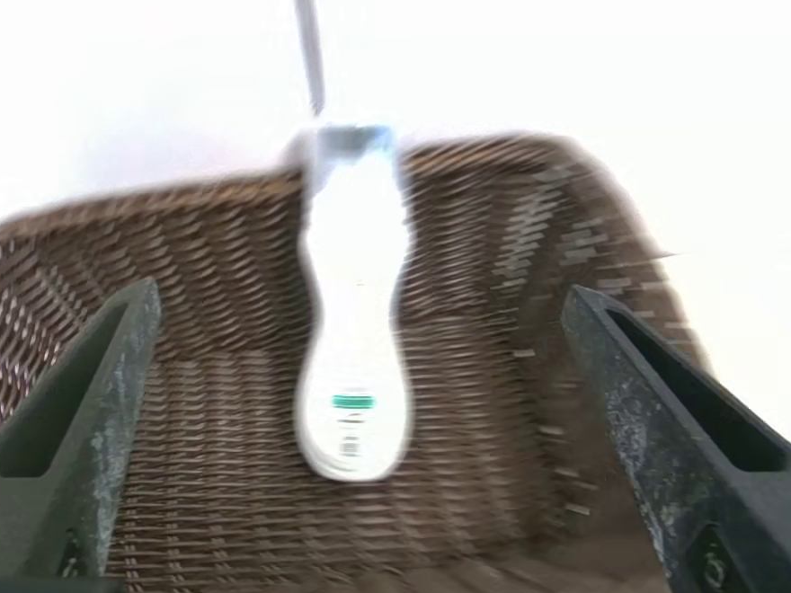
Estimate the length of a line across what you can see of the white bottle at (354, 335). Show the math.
True size ≈ 14.6 cm
Opposite edges: (347, 125), (360, 482)
Size in the image = √((360 - 347)² + (482 - 125)²) = 357 px
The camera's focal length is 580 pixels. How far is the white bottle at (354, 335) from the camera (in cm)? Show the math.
Distance from the camera = focal length × true size / size in the image = 580 × 14.6 / 357 = 23.7 cm
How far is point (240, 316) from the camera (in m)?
0.32
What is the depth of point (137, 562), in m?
0.27
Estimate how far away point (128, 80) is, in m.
0.23
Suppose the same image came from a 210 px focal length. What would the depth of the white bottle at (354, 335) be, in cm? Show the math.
Distance from the camera = focal length × true size / size in the image = 210 × 14.6 / 357 = 8.6 cm
